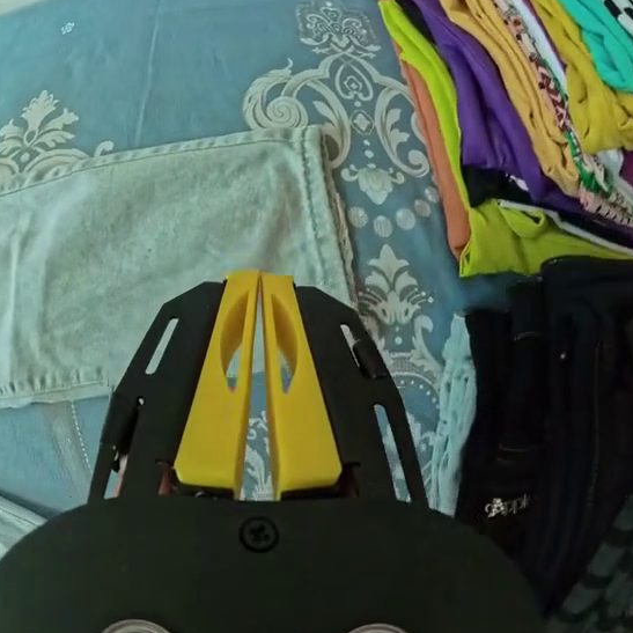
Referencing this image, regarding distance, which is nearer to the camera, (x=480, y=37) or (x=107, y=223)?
(x=480, y=37)

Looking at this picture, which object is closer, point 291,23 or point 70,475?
point 70,475

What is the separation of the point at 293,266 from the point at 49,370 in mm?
238

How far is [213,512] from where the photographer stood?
0.05 metres

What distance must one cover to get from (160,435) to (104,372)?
0.22 metres

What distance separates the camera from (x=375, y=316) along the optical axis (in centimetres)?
27.5

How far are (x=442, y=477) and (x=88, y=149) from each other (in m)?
0.46

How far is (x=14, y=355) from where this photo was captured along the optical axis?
0.717 feet

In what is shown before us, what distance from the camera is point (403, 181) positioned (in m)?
0.29

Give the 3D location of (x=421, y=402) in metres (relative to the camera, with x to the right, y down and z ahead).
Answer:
(0.092, 0.074, 0.274)

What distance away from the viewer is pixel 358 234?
0.28 metres

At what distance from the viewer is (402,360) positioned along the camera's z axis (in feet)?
0.90

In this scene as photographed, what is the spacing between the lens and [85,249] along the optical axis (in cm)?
24.6

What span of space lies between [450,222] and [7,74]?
0.61 metres

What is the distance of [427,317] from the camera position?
11.12 inches

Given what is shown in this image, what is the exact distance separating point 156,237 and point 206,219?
48mm

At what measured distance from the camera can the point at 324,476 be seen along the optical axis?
64 mm

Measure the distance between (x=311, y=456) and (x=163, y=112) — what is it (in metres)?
0.35

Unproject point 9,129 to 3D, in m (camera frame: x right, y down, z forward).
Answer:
(-0.369, -0.227, 0.238)

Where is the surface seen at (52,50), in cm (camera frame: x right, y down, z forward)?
(-34.9, -36.6, 25.1)
